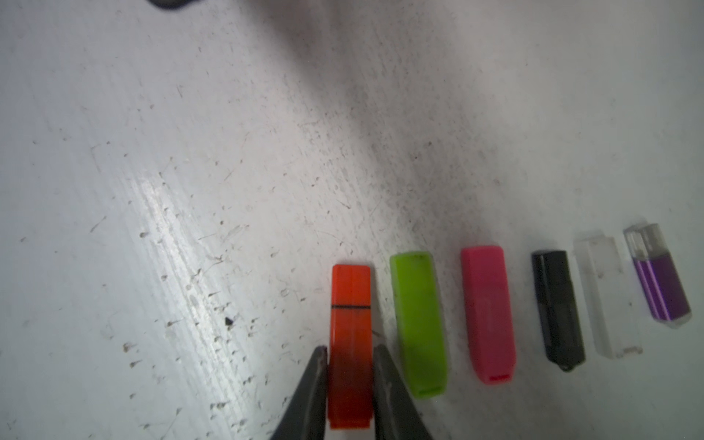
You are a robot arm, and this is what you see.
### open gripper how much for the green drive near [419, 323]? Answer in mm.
20 mm

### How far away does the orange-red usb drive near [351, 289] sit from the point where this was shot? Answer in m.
0.104 m

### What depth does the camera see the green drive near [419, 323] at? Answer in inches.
4.3 in

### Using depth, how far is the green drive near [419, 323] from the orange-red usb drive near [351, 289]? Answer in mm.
34 mm

